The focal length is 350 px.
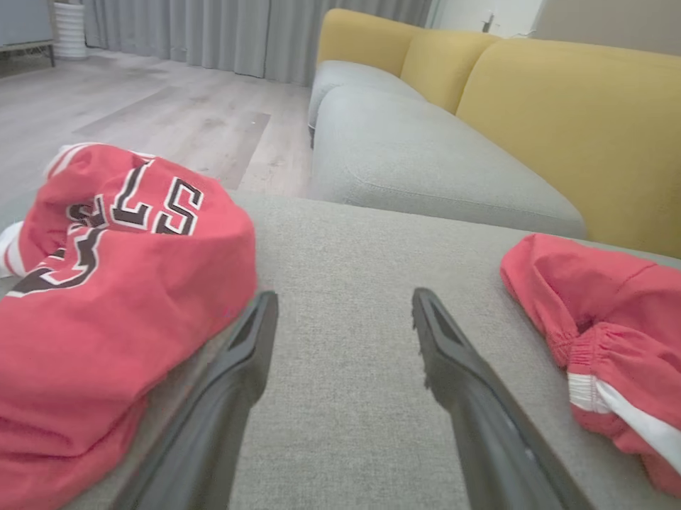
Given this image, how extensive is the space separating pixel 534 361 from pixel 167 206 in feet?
0.930

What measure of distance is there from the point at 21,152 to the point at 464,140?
59.16 inches

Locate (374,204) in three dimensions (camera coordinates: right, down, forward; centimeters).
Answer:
(6.5, -9.5, 65.6)

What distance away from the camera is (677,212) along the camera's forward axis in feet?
2.099

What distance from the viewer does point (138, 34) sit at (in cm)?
322.7

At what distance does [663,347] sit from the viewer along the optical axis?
0.204 m

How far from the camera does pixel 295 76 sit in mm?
3519

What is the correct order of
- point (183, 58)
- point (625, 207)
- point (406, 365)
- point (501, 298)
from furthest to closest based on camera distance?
1. point (183, 58)
2. point (625, 207)
3. point (501, 298)
4. point (406, 365)

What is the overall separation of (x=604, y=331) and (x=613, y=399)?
47mm

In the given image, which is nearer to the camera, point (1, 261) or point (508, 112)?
point (1, 261)

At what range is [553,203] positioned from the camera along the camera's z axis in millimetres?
735

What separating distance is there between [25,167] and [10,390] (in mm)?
1392

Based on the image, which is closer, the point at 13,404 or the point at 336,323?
the point at 13,404

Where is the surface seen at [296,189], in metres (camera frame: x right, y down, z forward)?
(-0.172, -0.259, 1.385)

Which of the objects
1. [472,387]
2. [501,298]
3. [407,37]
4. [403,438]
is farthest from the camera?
[407,37]

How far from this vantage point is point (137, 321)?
0.157 m

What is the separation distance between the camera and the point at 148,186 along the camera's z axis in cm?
22.8

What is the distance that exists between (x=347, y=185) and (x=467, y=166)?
287 mm

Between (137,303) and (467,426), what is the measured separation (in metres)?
0.151

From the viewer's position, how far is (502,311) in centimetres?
29.7

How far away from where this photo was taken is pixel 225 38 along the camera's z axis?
3.297 metres

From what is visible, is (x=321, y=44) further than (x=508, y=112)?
Yes

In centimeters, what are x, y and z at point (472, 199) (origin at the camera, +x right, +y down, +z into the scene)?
(25.7, -10.9, 67.8)
